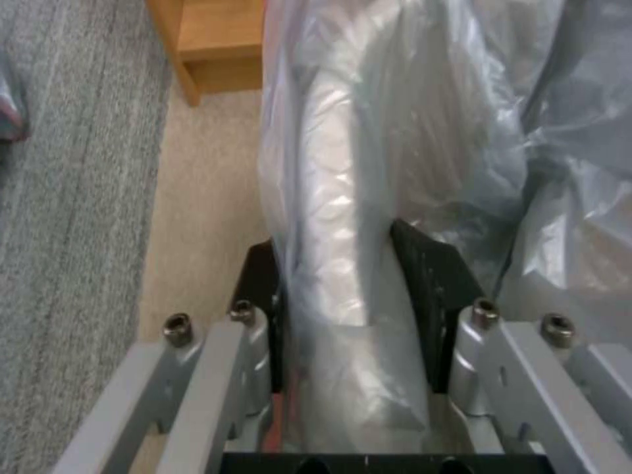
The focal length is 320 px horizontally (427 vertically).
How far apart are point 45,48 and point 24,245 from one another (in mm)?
245

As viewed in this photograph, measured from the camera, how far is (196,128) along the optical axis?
419 mm

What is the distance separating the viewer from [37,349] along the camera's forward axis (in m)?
0.341

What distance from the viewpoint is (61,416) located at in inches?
12.56

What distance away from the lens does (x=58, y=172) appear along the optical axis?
40.8 cm

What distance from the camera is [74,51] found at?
1.546ft

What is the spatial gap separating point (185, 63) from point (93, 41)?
0.205 metres

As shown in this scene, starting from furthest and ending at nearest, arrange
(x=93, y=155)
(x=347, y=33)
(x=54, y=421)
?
1. (x=93, y=155)
2. (x=54, y=421)
3. (x=347, y=33)

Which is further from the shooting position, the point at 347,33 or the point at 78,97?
the point at 78,97

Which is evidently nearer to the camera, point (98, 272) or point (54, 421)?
point (54, 421)

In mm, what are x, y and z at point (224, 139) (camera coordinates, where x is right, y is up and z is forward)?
(-117, 93, 411)

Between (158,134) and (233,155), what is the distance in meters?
0.107

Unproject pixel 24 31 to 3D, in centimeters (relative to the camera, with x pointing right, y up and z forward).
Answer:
(-44.4, 23.5, 48.6)

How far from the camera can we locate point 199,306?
34.4 cm

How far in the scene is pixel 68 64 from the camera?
46.4cm

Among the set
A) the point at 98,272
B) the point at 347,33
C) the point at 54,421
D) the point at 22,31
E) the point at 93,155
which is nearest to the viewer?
the point at 347,33

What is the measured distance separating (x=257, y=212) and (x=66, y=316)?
226mm

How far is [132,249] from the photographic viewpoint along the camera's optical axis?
372 millimetres

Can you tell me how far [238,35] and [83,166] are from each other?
238 mm

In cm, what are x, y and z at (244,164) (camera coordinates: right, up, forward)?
(-8.9, 6.8, 39.9)

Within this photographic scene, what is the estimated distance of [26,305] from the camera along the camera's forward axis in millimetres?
356

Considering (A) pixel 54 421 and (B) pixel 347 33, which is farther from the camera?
(A) pixel 54 421

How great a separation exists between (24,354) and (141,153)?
0.208 meters
